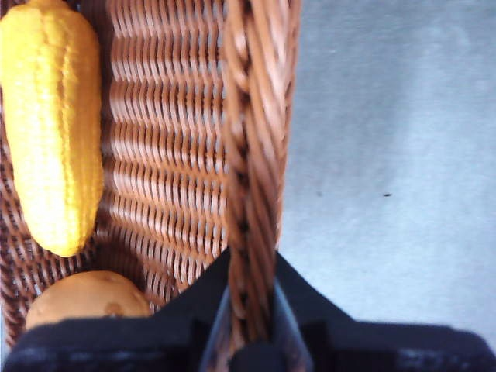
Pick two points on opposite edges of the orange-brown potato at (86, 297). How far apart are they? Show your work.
Real span ≈ 6.1 cm
Endpoints: (33, 303), (140, 291)
Apparent span = sqrt((140 - 33)^2 + (303 - 291)^2) = 108 px
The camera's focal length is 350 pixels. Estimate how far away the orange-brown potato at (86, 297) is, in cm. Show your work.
Distance from the camera = focal length * real span / apparent span = 350 * 6.1 / 108 = 19.8 cm
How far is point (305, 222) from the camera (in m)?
0.305
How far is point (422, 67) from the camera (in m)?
0.264
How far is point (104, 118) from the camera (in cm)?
20.5
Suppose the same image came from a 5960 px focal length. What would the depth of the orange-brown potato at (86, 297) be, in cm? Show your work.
Distance from the camera = focal length * real span / apparent span = 5960 * 6.1 / 108 = 336.6 cm
